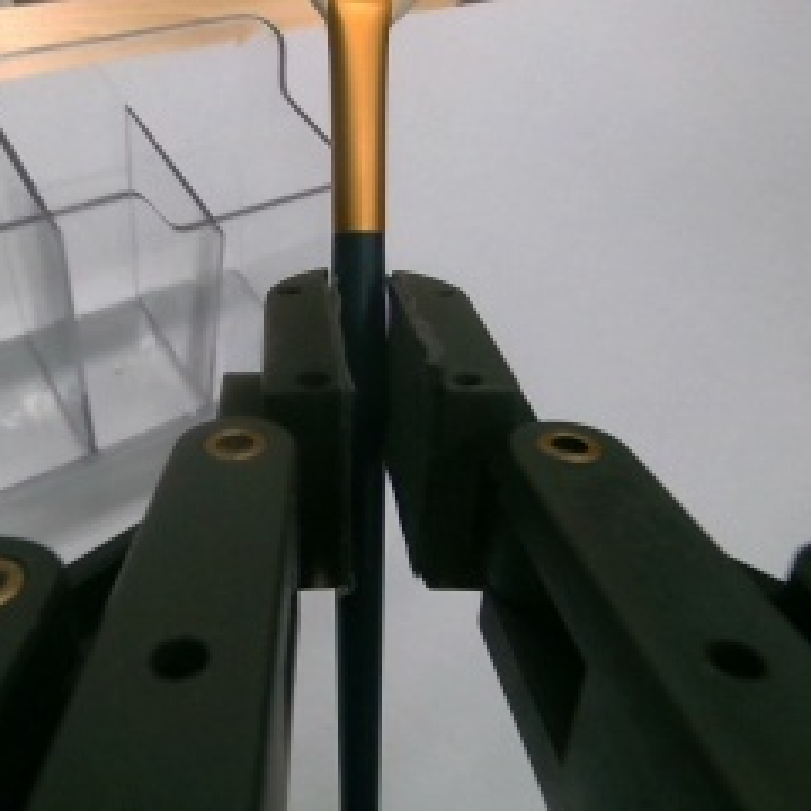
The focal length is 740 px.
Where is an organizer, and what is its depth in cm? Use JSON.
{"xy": [25, 342], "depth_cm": 17.6}
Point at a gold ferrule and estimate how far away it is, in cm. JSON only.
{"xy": [363, 82], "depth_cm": 10.3}
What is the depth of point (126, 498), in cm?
22.9
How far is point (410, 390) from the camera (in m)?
0.094
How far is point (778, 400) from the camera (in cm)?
29.8
